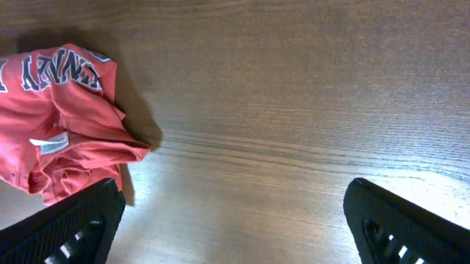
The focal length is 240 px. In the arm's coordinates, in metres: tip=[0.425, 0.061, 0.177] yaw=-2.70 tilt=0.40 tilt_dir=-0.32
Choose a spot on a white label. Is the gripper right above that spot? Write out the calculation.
White label: pixel (51, 145)
Where the gripper would land: (282, 137)
Error right in the picture ≈ -0.290 m
Error up in the picture ≈ -0.019 m
Picture right, in the arm's axes = (cos(yaw), sin(yaw)) = (cos(-2.70), sin(-2.70)) = (-0.904, -0.427)
Picture up, in the arm's axes = (-sin(yaw), cos(yaw)) = (0.427, -0.904)
Move = error right * picture right + error up * picture up = -0.290 * (-0.904, -0.427) + (-0.019) * (0.427, -0.904) = (0.254, 0.141) m
Goal = tip + move = (0.425, 0.061) + (0.254, 0.141) = (0.679, 0.202) m
Distance to move = sqrt(0.254^2 + 0.141^2) = 0.291 m
Lined up (within 0.02 m)? 0.291 >= 0.02, so no
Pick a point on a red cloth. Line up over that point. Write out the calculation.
Red cloth: pixel (57, 80)
Where the gripper would land: (282, 137)
Error right in the picture ≈ -0.270 m
Error up in the picture ≈ 0.065 m
Picture right, in the arm's axes = (cos(yaw), sin(yaw)) = (cos(-2.70), sin(-2.70)) = (-0.904, -0.427)
Picture up, in the arm's axes = (-sin(yaw), cos(yaw)) = (0.427, -0.904)
Move = error right * picture right + error up * picture up = -0.270 * (-0.904, -0.427) + 0.065 * (0.427, -0.904) = (0.272, 0.057) m
Goal = tip + move = (0.425, 0.061) + (0.272, 0.057) = (0.697, 0.118) m
Distance to move = sqrt(0.272^2 + 0.057^2) = 0.278 m
Already lined up (within 0.02 m)? 0.278 >= 0.02, so no
